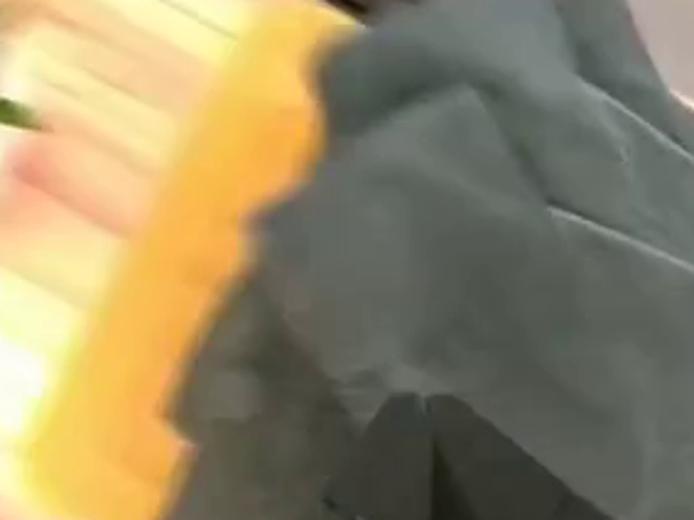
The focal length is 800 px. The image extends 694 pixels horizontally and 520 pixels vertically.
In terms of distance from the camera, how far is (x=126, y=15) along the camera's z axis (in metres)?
0.344

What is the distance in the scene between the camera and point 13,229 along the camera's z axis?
32.5 cm

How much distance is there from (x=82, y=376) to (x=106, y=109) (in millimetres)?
111

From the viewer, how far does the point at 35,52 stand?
0.339 meters

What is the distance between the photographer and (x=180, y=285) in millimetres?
322

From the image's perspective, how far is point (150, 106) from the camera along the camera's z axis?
0.336 meters

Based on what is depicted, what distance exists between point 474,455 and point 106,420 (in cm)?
25.5

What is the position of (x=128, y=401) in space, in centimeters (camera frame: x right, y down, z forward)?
(-8.7, 5.6, 31.3)

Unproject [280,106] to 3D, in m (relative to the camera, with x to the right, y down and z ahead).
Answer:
(-0.028, -0.064, 0.336)

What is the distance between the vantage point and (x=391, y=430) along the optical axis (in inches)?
3.56

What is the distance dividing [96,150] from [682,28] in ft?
3.940

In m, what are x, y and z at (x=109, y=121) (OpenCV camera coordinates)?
(-0.099, -0.058, 0.335)

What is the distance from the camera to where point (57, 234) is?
0.325m

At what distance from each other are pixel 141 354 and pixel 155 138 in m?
0.090

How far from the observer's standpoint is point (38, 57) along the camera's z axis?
339mm

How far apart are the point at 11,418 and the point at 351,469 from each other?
0.886ft

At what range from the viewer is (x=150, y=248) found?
1.066 ft
